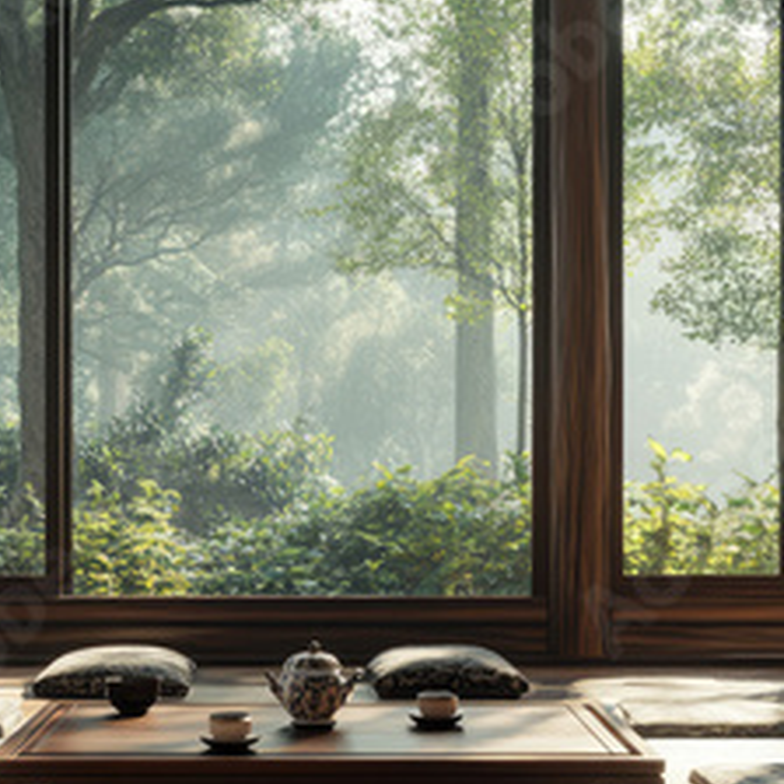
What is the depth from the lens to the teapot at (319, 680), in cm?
374.8
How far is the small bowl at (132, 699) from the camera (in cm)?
392.8
